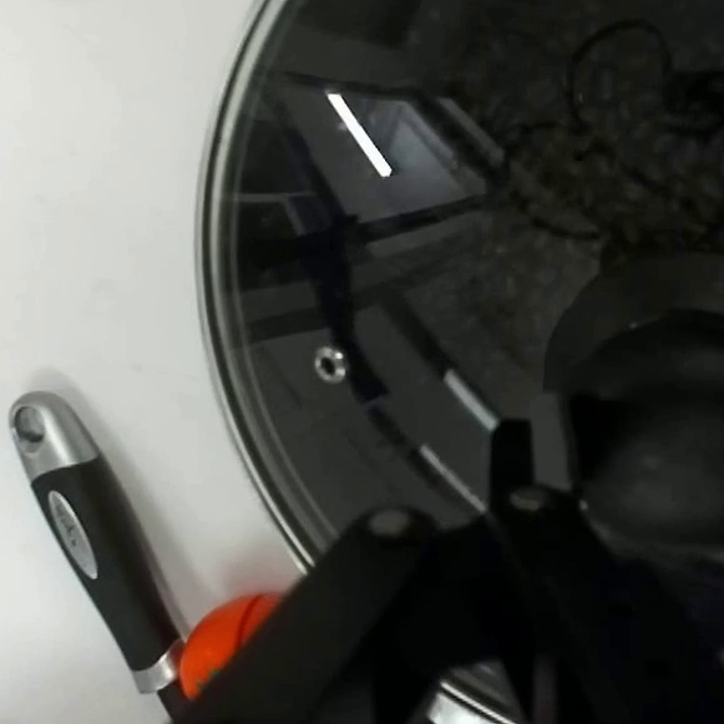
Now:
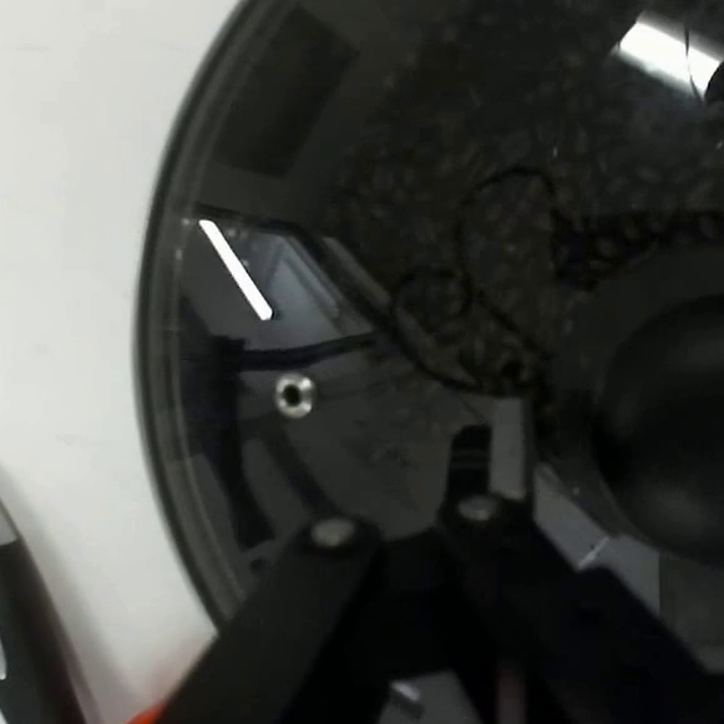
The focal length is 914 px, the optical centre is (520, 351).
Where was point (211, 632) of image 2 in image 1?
[277, 537]
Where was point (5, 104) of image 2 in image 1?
[55, 52]
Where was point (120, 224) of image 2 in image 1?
[169, 167]
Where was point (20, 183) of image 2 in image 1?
[75, 129]
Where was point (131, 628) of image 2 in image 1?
[204, 533]
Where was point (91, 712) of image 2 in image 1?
[172, 605]
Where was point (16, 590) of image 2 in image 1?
[100, 500]
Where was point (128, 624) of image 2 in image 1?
[201, 530]
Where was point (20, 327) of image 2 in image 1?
[85, 264]
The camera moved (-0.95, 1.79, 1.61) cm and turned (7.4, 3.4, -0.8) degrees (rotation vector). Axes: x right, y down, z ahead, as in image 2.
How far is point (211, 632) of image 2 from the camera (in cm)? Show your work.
Same point in image 1: (277, 537)
Lens distortion: small
Without the rotation = (277, 537) rotated by (-7.4, -3.4, 0.8) degrees = (204, 665)
Parallax in y = 665 - 632 = 33 px
Pixels from centre = 665 - 351 = 314 px
Depth = (focal length * move down - pixels from centre * move ahead) / parallax = (914 * 1.79 - 314 * 1.61) / 33 = (1636.06 - 505.54) / 33 = 1130.52 / 33 = 34.3 cm
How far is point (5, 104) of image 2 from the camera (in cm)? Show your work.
Same point in image 1: (55, 52)
Lens distortion: small
Without the rotation = (55, 52) rotated by (-7.4, -3.4, 0.8) degrees = (5, 164)
Parallax in y = 164 - 104 = 60 px
Pixels from centre = 164 - 351 = -187 px
Depth = (focal length * move down - pixels from centre * move ahead) / parallax = (914 * 1.79 - (-187) * 1.61) / 60 = (1636.06 - (-301.07)) / 60 = 1937.13 / 60 = 32.3 cm
